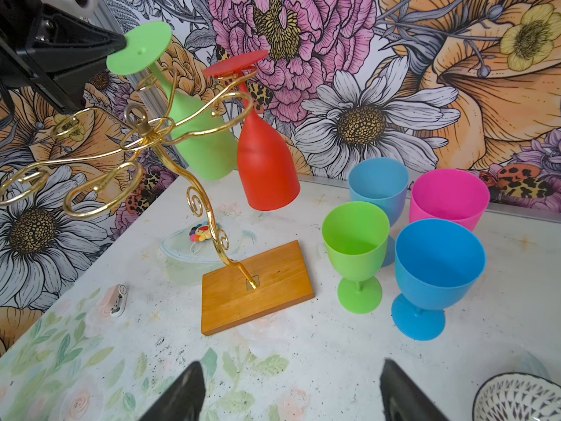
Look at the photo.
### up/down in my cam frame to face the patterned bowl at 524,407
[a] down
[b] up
a

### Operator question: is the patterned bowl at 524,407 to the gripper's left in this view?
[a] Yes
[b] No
b

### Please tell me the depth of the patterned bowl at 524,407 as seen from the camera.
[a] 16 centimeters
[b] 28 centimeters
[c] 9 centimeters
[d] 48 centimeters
b

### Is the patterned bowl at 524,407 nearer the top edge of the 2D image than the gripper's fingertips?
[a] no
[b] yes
a

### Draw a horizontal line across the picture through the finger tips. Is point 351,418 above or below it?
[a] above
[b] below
b

